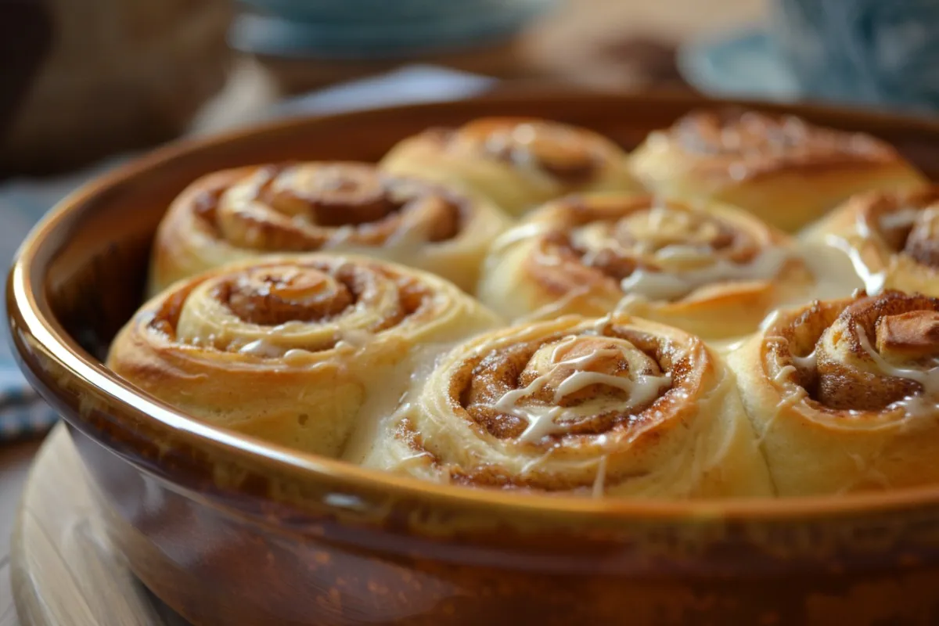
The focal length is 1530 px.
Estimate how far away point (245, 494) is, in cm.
29.3
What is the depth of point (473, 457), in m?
0.329
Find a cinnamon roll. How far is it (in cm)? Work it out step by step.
Pixel: (578, 414)
Endpoints: (395, 414), (747, 422)
Span in pixels = sqrt((747 - 395)**2 + (422 - 414)**2) = 352 px
True span ~ 7.8 cm
Depth = focal length * true span / span in pixels = 1530 * 7.8 / 352 = 33.9 cm
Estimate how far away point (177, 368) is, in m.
0.359
